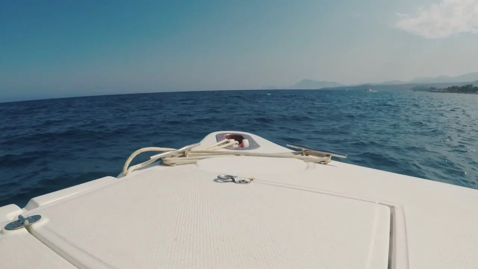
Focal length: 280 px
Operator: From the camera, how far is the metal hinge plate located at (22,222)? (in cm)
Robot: 56.8 cm.
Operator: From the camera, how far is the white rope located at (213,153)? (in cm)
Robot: 111.6 cm.
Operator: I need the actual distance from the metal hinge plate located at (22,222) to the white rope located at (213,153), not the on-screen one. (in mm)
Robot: 649 mm.
